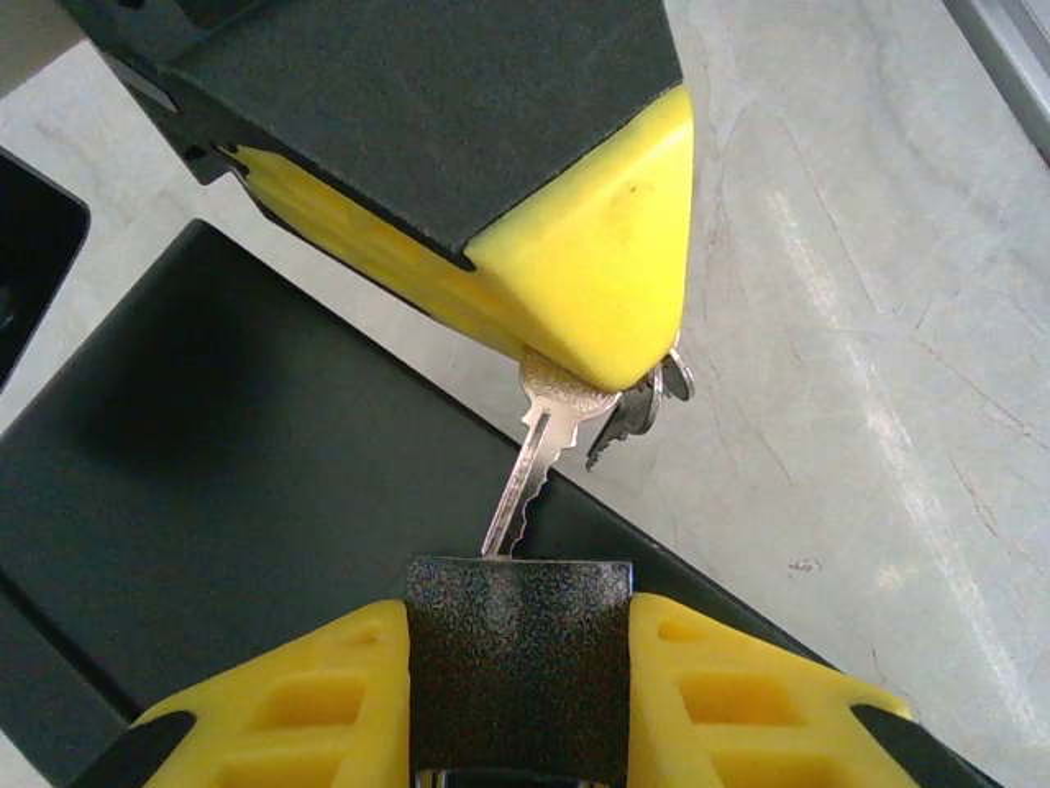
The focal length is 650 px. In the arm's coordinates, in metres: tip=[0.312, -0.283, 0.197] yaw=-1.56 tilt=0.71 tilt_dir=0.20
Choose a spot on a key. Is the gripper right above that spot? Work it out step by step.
Key: pixel (566, 401)
Where the gripper would land: (521, 639)
Error right in the picture ≈ 0.007 m
Error up in the picture ≈ 0.034 m
Picture right, in the arm's axes = (cos(yaw), sin(yaw)) = (cos(-1.56), sin(-1.56)) = (0.011, -1.000)
Picture up, in the arm's axes = (-sin(yaw), cos(yaw)) = (1.000, 0.011)
Move = error right × picture right + error up × picture up = 0.007 × (0.011, -1.000) + 0.034 × (1.000, 0.011) = (0.034, -0.007) m
Target = tip + move = (0.312, -0.283) + (0.034, -0.007) = (0.346, -0.290) m
Distance to move = √(0.034² + (-0.007)²) = 0.035 m
Lined up (within 0.02 m)? 0.035 ≥ 0.02, so no
